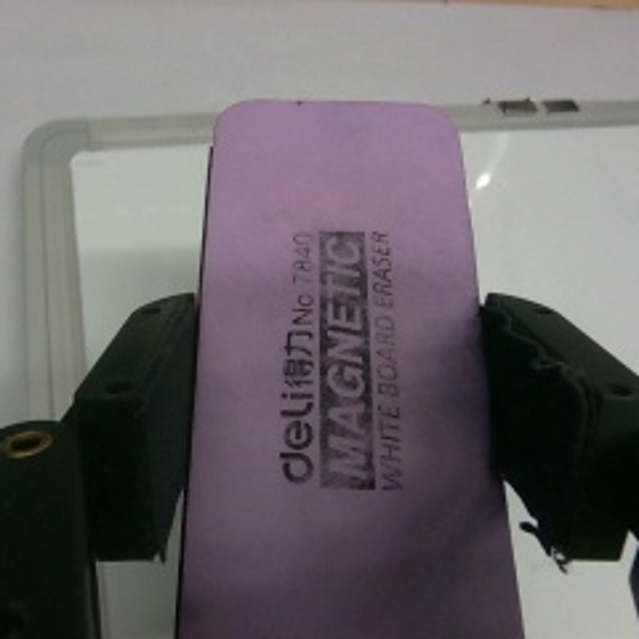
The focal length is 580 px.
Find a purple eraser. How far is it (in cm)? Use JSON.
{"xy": [344, 544], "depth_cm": 7.8}
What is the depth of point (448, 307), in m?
0.09
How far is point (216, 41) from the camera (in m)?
0.29
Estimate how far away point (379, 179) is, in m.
0.10
